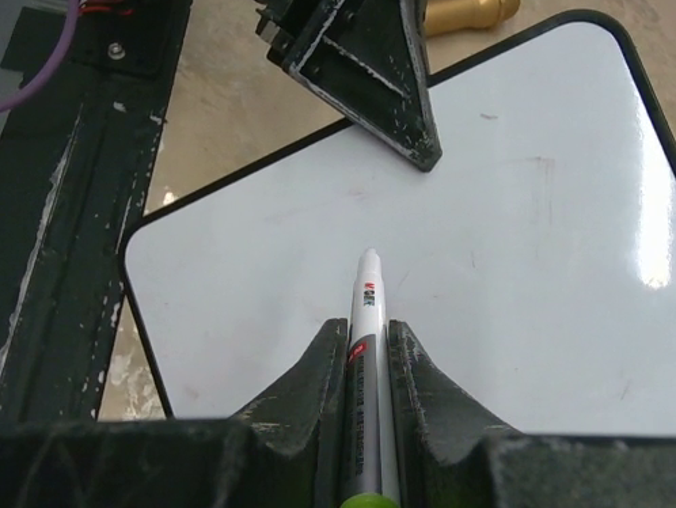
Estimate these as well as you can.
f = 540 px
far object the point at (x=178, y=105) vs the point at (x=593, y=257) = point at (x=178, y=105)
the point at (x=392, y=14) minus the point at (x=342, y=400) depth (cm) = 14.6
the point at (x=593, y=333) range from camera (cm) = 22.9
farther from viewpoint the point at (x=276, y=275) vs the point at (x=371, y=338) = point at (x=276, y=275)
